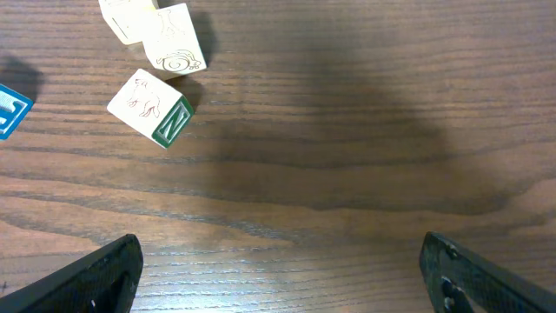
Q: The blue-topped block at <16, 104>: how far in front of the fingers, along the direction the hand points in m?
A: Approx. 0.094 m
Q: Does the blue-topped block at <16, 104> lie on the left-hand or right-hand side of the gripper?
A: Left
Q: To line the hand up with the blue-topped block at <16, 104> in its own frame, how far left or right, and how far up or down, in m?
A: 0.158 m left and 0.029 m up
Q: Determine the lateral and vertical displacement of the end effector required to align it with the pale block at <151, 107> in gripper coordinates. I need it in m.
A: 0.068 m left and 0.031 m up
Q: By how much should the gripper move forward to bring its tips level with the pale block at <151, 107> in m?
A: Approx. 0.078 m
